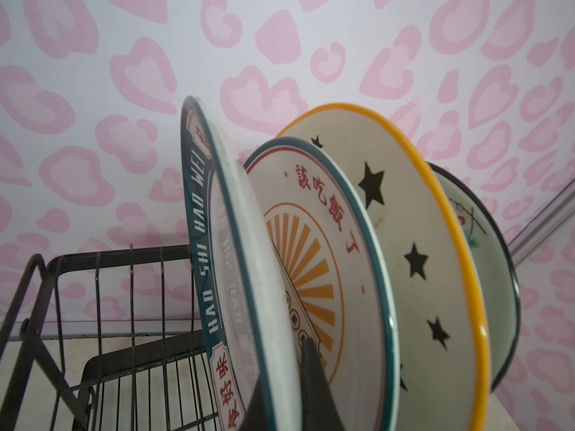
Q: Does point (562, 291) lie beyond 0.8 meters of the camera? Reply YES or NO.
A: NO.
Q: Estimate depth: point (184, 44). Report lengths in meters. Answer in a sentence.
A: In camera coordinates, point (184, 44) has a depth of 0.236 meters.
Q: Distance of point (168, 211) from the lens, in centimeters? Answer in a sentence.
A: Relative to the camera, point (168, 211) sits at a depth of 32.8 centimeters.
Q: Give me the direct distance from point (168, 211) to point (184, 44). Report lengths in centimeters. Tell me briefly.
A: Straight-line distance, point (168, 211) to point (184, 44): 18.6 centimeters.
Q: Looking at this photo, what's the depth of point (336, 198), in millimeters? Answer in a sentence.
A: From the viewpoint of this photo, point (336, 198) is 113 millimeters away.
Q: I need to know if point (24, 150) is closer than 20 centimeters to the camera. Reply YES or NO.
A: NO.
